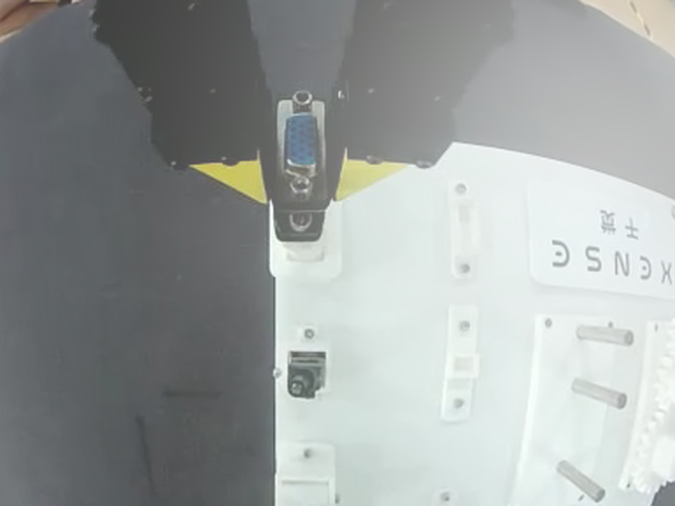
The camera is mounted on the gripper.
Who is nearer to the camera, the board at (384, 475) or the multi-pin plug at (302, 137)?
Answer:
The multi-pin plug
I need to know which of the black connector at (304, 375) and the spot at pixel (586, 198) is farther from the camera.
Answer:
The spot at pixel (586, 198)
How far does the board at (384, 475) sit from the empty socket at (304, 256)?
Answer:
122mm
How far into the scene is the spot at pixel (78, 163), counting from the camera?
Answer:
202mm
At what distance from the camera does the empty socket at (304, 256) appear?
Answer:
152mm
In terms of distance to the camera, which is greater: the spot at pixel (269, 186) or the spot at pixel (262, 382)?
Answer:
The spot at pixel (262, 382)
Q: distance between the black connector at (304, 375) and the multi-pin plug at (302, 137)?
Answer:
98mm
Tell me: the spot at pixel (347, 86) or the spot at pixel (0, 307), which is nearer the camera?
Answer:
The spot at pixel (347, 86)
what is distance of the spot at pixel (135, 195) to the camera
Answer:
198mm
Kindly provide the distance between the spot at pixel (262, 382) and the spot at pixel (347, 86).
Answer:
157mm
